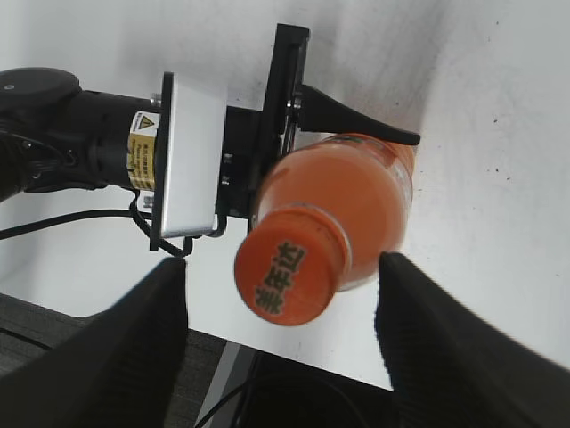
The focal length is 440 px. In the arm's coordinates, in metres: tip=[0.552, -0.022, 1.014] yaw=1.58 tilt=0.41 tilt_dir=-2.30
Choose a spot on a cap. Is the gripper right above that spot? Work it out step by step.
Cap: at (287, 277)
Spot straight below the gripper: (282, 289)
Gap right in the picture ≈ 0.002 m
Gap up in the picture ≈ 0.005 m
Picture right, in the arm's axes = (cos(yaw), sin(yaw)) = (cos(1.58), sin(1.58)) = (-0.009, 1.000)
Picture up, in the arm's axes = (-sin(yaw), cos(yaw)) = (-1.000, -0.009)
Move = gap right × picture right + gap up × picture up = 0.002 × (-0.009, 1.000) + 0.005 × (-1.000, -0.009) = (-0.005, 0.002) m
Target = tip + move = (0.552, -0.022) + (-0.005, 0.002) = (0.547, -0.020) m
Distance to move = √((-0.005)² + 0.002²) = 0.005 m
Lined up (within 0.02 m)? 0.005 < 0.02, so yes
